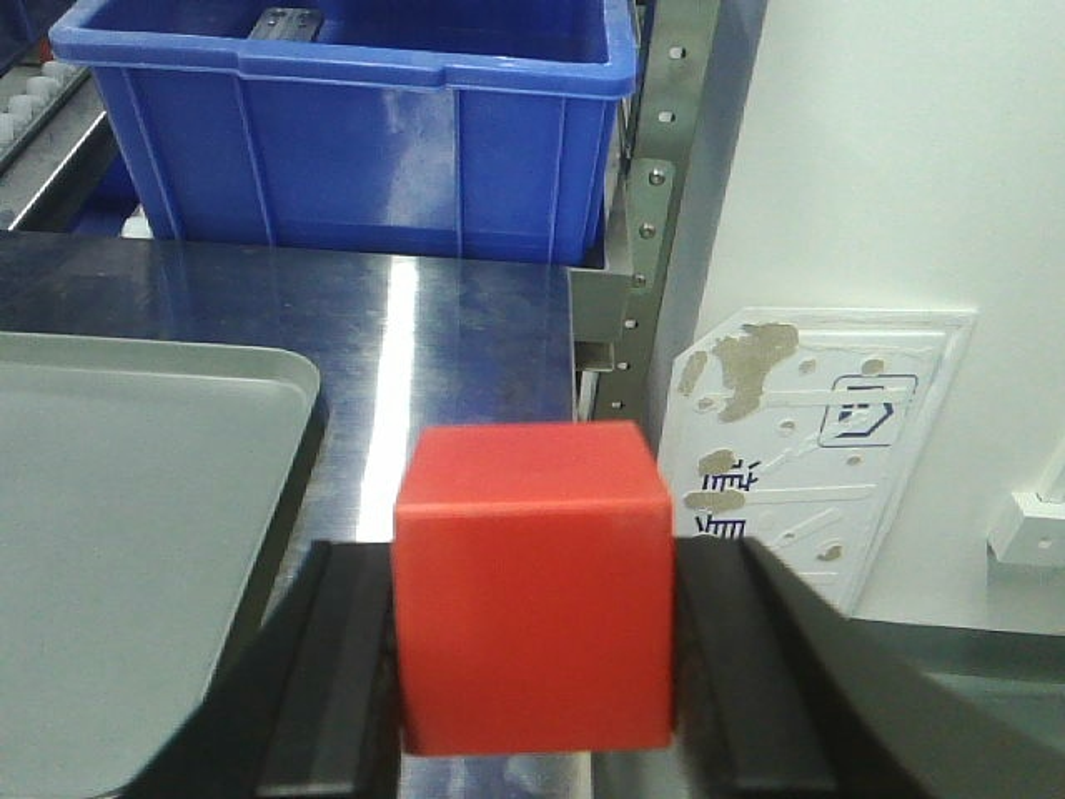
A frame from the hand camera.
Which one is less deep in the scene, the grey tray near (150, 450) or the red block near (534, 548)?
the red block
